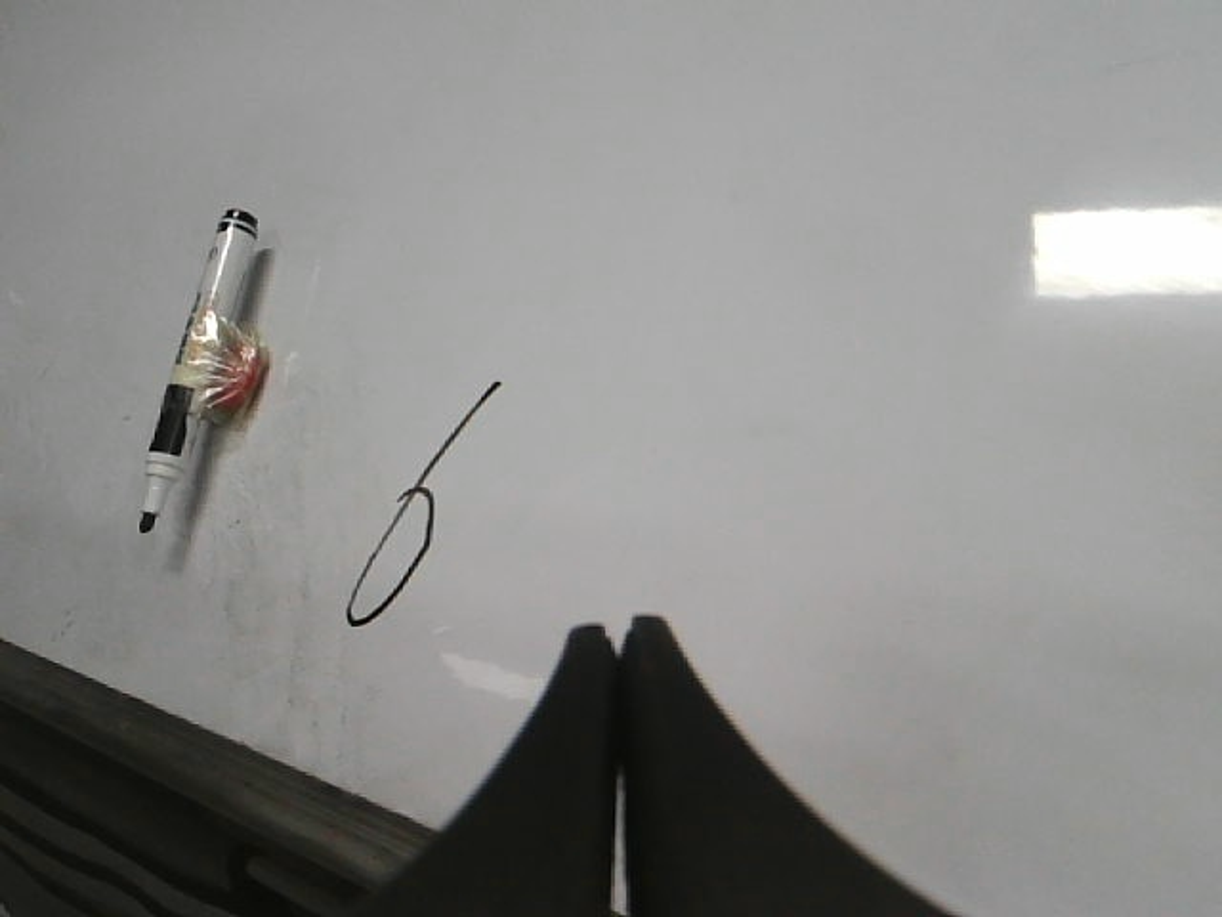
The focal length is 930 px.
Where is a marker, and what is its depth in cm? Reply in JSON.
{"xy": [231, 249], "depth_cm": 40.0}
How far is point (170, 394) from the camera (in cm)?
37.7
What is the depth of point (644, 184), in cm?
31.6
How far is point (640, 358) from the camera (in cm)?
29.3
